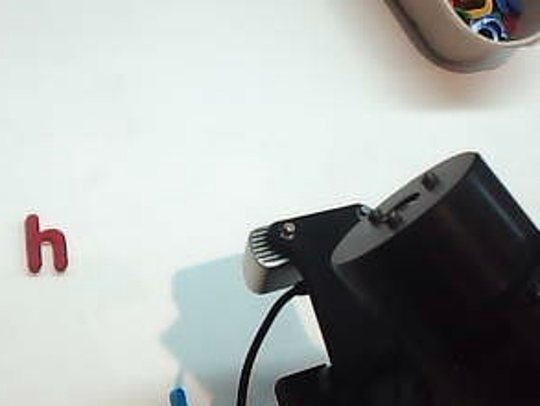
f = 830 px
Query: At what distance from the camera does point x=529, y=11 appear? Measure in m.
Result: Approx. 0.628m.
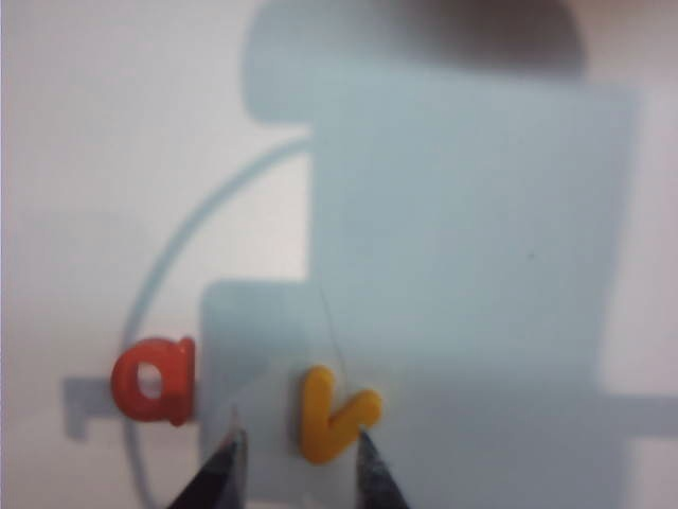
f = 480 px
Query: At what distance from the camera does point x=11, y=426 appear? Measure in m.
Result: Approx. 0.143m.
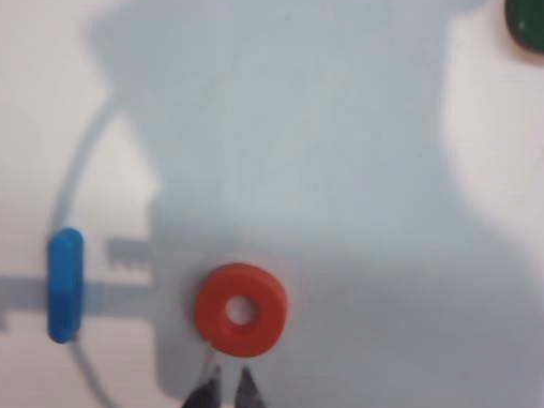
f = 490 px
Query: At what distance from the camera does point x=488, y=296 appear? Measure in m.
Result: Approx. 0.121m.
